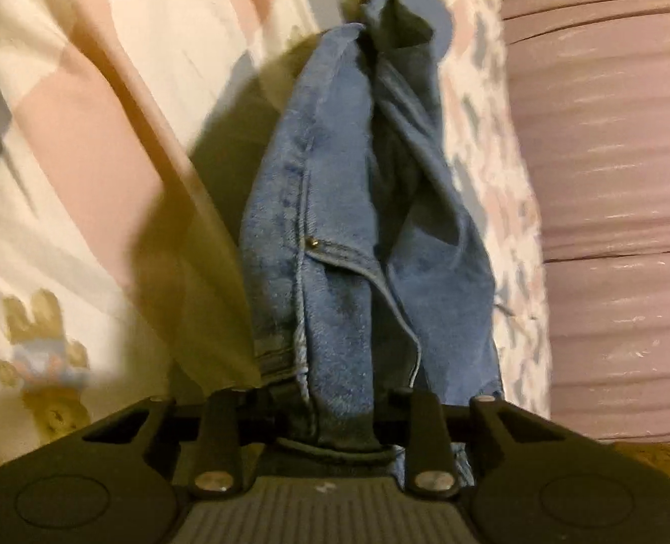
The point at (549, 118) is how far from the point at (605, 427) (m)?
1.696 m
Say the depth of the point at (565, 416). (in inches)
68.4 in
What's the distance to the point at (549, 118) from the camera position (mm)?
1563 mm
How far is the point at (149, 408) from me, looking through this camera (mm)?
84 mm
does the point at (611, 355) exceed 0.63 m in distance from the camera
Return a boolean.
True
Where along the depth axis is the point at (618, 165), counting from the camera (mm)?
1394 mm
